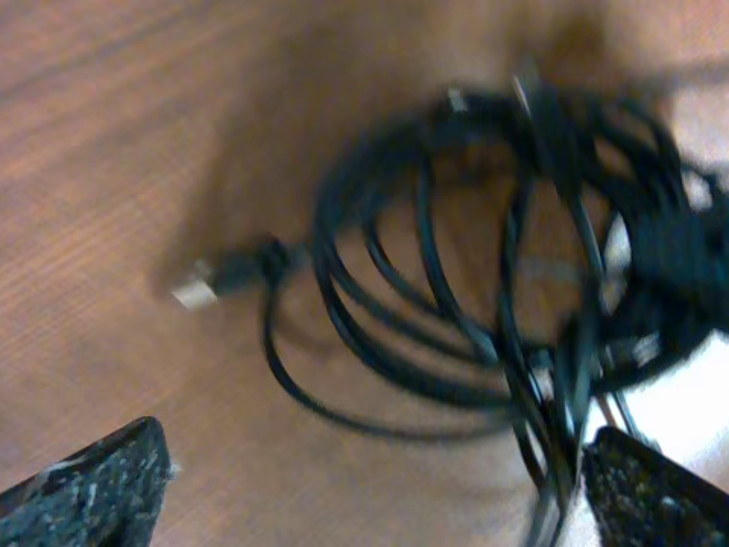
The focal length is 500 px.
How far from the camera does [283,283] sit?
5.96 inches

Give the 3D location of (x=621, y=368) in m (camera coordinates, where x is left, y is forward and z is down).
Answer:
(-0.081, 0.151, 0.030)

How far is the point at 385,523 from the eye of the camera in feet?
0.51

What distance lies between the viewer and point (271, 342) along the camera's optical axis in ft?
0.49

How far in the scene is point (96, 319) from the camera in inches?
5.45

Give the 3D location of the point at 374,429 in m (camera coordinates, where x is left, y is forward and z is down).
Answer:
(-0.003, 0.157, 0.050)

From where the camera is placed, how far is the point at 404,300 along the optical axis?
16.1 centimetres

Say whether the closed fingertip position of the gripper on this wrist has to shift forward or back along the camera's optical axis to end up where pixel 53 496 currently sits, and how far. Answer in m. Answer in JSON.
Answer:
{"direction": "back", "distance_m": 0.030}

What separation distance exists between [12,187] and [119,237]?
29 millimetres

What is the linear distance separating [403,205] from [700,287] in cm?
8.7

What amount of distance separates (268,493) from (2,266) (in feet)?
0.32

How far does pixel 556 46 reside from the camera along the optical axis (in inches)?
7.04

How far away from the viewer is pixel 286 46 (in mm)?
154

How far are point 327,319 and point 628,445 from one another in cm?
9.3

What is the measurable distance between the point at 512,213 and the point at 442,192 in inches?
1.07

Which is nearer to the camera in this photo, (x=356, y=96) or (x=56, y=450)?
(x=56, y=450)

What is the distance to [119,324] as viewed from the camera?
0.14m

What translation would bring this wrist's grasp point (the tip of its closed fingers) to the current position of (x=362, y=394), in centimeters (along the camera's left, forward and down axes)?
(0.4, 6.1, 0.4)

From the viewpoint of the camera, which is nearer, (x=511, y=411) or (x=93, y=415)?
(x=93, y=415)

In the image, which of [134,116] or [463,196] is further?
[463,196]

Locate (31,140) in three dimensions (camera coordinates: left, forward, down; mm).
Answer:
(89, 136, -36)

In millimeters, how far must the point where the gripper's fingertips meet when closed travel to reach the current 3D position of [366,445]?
65

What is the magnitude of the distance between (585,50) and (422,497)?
0.564 feet

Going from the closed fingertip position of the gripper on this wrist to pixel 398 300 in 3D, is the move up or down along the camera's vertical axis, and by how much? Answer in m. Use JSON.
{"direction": "up", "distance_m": 0.025}

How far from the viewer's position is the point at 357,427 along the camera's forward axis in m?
0.16
